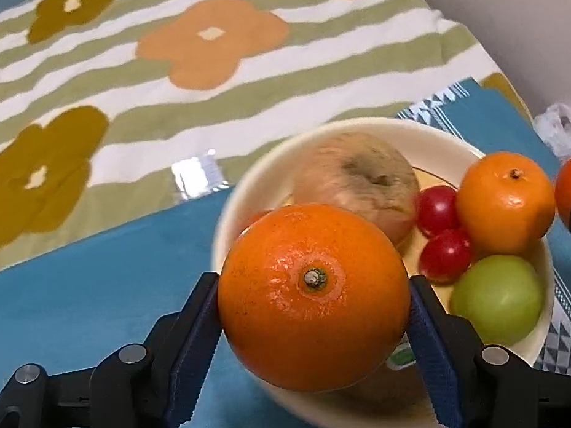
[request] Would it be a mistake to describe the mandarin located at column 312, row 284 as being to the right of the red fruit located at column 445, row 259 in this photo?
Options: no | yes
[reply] yes
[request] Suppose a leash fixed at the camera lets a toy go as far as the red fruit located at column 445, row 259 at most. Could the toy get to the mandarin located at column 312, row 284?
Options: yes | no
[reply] yes
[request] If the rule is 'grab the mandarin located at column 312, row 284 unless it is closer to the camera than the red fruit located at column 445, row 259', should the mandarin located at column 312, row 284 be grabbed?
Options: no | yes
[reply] no
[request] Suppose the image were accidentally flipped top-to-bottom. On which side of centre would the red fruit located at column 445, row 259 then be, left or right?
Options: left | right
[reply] right
